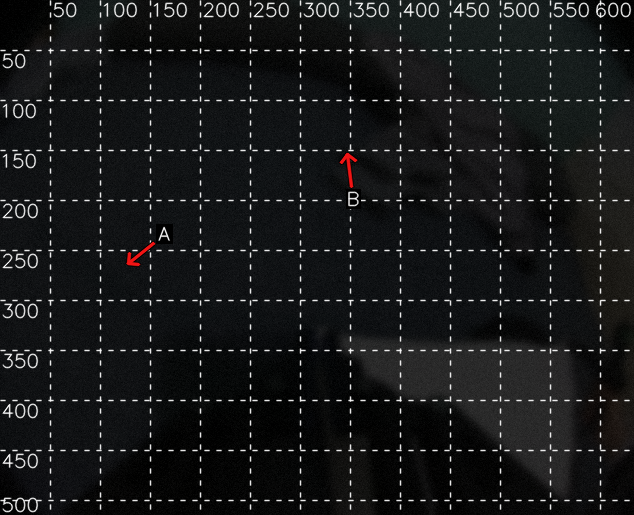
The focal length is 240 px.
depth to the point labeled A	11.4 centimetres
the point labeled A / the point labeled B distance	23.7 centimetres
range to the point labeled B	25.2 centimetres
